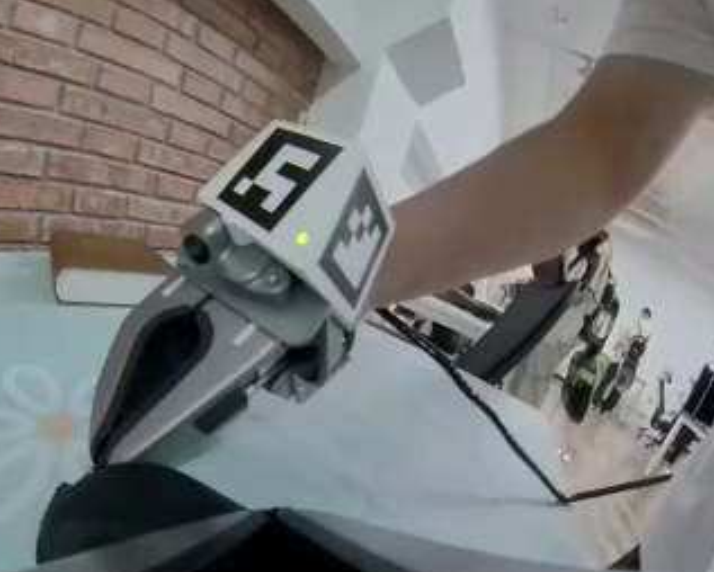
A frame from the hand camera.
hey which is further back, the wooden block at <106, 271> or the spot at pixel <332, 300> The wooden block at <106, 271>.
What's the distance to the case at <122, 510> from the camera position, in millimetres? ~84 millimetres.
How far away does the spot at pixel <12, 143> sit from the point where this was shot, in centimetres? ~35.3 centimetres.
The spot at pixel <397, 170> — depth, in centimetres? ~126.2 centimetres.
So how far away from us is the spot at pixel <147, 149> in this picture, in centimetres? ~59.6 centimetres.
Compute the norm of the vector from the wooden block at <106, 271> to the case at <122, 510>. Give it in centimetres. ~32.1 centimetres.
